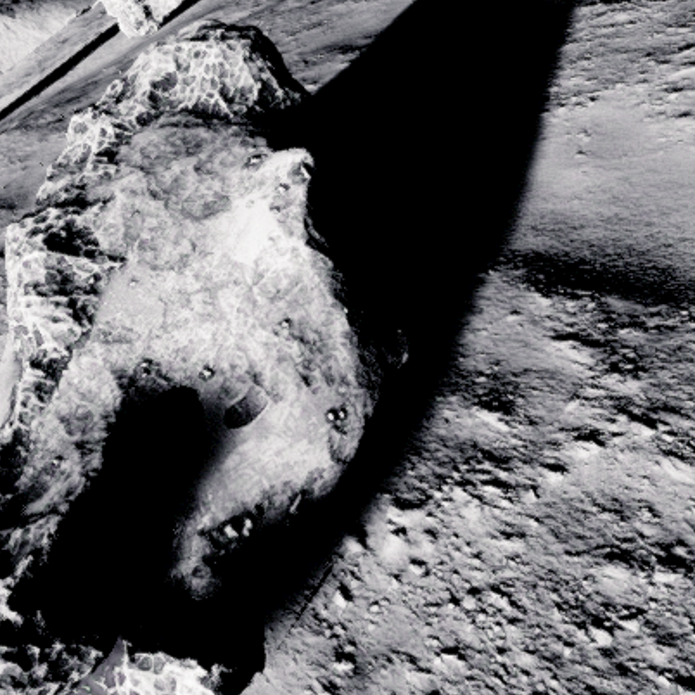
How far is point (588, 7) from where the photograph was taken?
4376 millimetres

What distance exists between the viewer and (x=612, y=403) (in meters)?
2.05

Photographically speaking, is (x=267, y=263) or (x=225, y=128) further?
(x=225, y=128)

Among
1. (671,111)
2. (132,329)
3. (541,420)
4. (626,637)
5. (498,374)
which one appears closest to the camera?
(626,637)

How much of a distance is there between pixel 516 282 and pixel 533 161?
968mm

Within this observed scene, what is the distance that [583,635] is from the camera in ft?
5.27

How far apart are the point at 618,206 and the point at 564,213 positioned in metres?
0.22

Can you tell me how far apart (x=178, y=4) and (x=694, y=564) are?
1841 centimetres

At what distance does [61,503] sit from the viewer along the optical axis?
138 cm

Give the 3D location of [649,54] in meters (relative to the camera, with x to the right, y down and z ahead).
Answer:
(1.77, -1.76, 3.57)

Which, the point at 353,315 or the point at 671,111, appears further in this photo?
the point at 671,111

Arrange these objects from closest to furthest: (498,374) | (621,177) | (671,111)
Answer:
(498,374), (621,177), (671,111)

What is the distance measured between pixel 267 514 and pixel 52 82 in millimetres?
22347

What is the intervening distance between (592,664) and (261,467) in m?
1.00

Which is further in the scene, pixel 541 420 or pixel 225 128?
pixel 225 128

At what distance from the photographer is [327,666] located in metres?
1.68

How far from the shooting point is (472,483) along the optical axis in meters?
1.98

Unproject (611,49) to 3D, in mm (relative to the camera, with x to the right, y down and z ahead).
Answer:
(1644, -1908, 3767)

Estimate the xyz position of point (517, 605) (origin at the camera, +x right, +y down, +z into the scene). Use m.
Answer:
(0.47, 0.74, 1.69)

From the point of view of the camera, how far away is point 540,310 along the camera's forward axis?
2.42 metres

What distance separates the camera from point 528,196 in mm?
2964

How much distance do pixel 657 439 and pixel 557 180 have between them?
156cm

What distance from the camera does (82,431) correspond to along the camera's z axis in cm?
162
